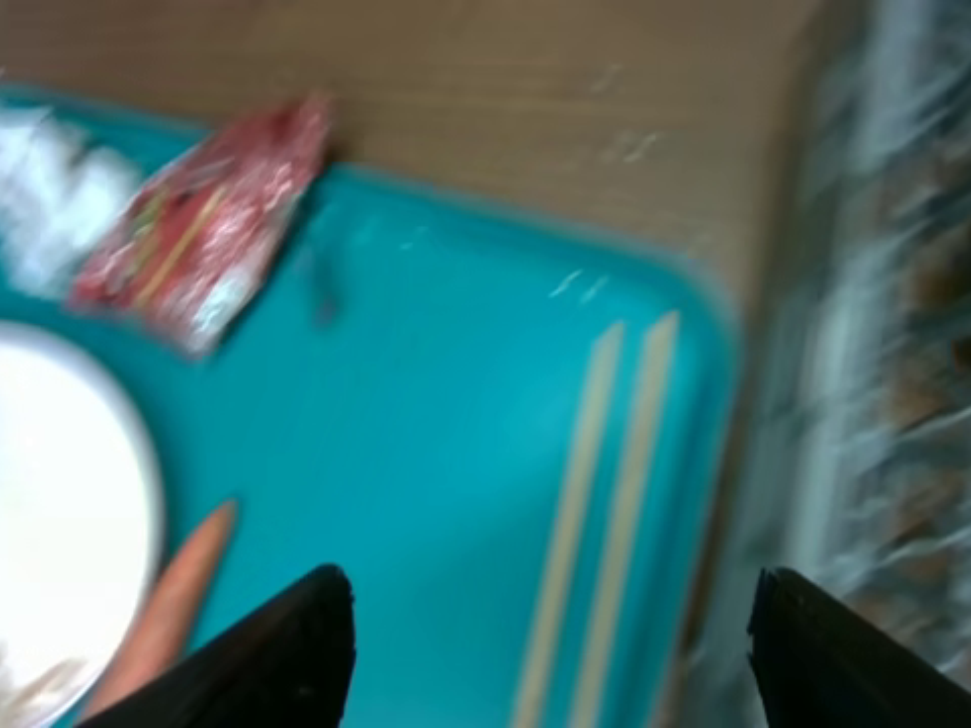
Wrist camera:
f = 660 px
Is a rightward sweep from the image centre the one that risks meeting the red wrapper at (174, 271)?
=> no
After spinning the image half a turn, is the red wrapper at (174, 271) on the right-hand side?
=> yes
